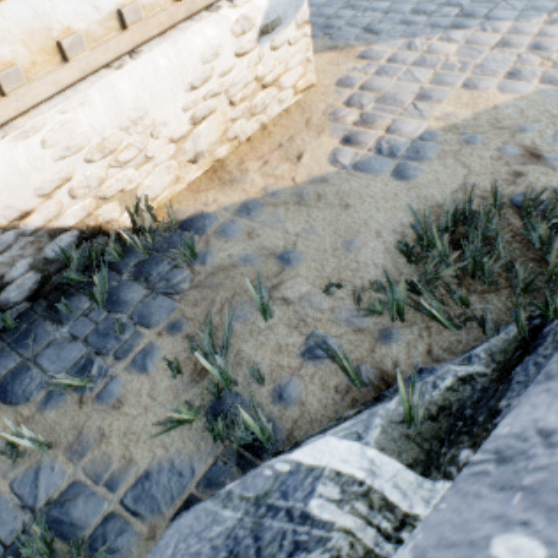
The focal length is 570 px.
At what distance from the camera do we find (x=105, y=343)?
3164mm

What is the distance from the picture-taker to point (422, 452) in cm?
244

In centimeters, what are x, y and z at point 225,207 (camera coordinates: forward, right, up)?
(384, -38, 50)

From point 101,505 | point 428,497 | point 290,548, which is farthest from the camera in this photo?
point 101,505

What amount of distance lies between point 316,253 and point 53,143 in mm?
1677

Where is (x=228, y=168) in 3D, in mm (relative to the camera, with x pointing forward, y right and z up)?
(4144, -387, 836)

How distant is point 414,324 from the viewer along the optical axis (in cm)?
299

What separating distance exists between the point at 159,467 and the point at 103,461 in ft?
0.93

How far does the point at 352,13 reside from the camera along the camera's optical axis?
574 centimetres

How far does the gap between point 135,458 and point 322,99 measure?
3.20 metres

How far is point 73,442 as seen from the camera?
2.77 metres

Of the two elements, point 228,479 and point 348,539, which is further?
point 228,479

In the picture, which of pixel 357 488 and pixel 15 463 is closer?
pixel 357 488

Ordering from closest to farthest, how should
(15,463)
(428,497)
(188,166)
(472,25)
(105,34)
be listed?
1. (428,497)
2. (15,463)
3. (105,34)
4. (188,166)
5. (472,25)

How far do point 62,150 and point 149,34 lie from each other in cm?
104

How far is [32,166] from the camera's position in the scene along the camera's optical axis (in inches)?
120

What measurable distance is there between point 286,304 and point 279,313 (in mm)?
70

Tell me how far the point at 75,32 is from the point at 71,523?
2630 millimetres

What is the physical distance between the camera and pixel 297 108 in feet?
15.1

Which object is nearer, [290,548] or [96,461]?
[290,548]

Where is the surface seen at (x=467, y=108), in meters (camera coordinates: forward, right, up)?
(4.23, 1.38, 1.28)

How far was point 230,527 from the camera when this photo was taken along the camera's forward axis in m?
2.18

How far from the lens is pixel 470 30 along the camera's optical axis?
200 inches
